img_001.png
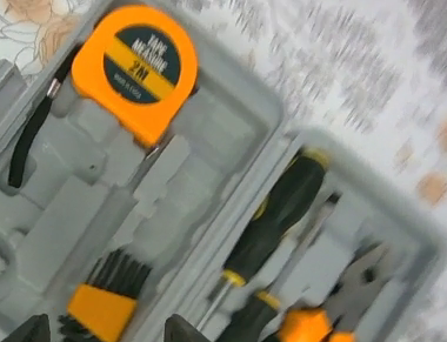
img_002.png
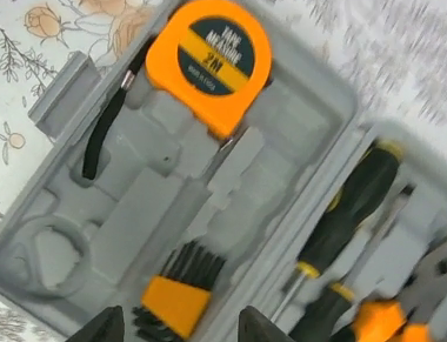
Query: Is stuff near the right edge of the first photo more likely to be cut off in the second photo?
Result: Yes
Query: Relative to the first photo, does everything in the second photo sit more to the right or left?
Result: Right
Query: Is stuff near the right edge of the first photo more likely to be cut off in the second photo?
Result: Yes
